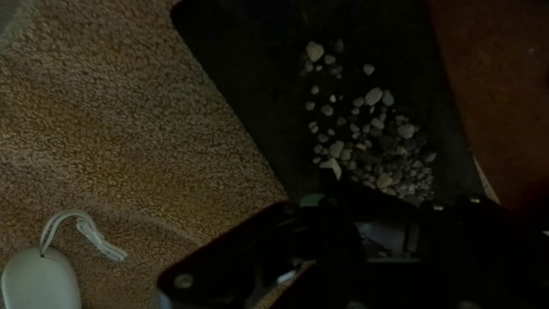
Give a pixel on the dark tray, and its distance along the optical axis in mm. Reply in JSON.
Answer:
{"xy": [257, 73], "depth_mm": 162}

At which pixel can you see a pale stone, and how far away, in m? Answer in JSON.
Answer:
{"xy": [331, 164], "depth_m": 0.178}

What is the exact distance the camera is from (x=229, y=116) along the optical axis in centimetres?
18.2

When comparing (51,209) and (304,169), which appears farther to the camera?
(51,209)

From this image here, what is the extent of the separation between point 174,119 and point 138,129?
0.076 feet

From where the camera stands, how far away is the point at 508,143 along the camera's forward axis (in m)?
0.188

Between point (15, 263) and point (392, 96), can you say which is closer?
point (392, 96)

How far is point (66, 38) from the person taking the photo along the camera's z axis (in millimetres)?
167

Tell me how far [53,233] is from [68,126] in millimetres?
76

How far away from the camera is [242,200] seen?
20.4 cm

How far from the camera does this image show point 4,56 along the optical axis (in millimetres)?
173

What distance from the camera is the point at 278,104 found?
0.552ft

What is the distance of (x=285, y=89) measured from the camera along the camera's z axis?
0.538ft

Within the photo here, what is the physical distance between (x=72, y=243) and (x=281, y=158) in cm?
16.6

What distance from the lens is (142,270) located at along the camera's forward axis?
0.233 m

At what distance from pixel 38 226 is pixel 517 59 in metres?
0.316

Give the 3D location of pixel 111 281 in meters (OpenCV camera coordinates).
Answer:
(-0.126, 0.096, 0.240)

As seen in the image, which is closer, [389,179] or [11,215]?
[389,179]

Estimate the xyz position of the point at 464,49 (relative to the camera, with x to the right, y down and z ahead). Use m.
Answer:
(0.100, -0.057, 0.168)
